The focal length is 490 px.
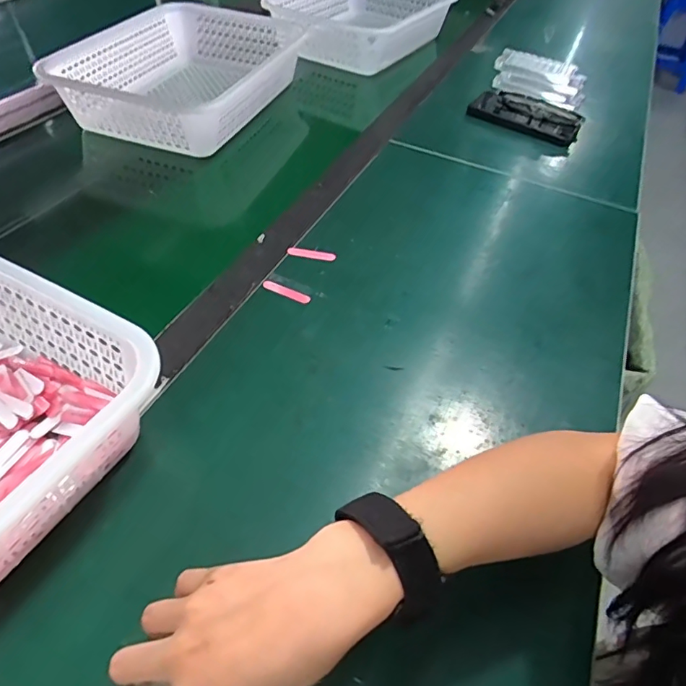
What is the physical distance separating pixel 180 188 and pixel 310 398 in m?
0.44

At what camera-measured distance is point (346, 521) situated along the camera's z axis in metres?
0.24

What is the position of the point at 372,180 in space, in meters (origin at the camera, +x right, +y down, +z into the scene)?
(0.039, -0.210, 0.635)

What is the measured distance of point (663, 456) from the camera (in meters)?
0.25

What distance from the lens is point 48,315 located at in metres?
0.37

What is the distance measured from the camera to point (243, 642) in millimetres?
207

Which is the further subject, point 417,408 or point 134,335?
point 417,408

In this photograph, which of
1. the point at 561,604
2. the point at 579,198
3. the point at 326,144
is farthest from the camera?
the point at 326,144

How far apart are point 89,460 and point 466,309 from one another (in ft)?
1.14

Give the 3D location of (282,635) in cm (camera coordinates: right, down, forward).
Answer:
(-2.5, 12.2, 20.5)

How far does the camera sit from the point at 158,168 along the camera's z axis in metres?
0.69

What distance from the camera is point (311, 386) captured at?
42.0cm

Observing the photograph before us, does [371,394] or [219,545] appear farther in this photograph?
[371,394]

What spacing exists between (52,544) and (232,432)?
13.5 centimetres

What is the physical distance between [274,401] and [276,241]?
0.21m

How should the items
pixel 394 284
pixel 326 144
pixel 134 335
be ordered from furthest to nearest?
pixel 326 144 > pixel 394 284 > pixel 134 335

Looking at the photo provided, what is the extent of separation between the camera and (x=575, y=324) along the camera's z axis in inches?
18.70

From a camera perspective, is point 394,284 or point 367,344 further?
point 394,284

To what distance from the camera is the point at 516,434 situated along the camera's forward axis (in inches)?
15.66

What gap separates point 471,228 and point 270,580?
45.8 centimetres

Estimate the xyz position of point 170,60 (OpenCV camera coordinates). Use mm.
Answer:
(-298, -490, 854)

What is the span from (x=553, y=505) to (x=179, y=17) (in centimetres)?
94.3

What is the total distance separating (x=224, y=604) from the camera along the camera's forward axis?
8.86 inches
